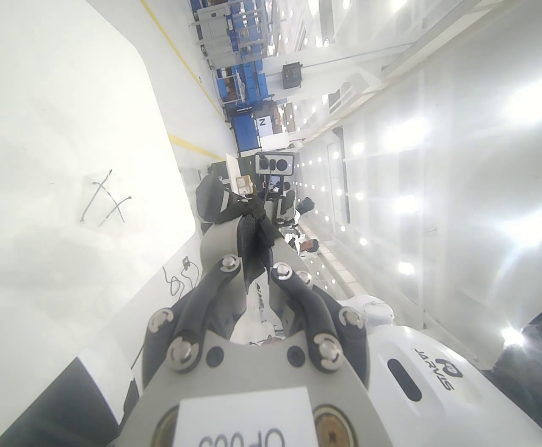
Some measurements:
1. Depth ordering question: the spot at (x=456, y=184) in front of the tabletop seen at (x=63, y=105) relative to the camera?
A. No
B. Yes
A.
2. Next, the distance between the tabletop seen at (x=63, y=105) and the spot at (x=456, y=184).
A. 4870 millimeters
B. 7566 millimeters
A.
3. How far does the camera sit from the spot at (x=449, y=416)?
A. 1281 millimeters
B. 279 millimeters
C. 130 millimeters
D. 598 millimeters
B.
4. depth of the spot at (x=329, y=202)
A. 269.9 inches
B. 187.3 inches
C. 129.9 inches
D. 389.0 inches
A.
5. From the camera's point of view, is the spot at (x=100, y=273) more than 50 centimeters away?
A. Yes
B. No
B.
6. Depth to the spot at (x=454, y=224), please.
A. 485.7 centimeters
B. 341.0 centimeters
B.
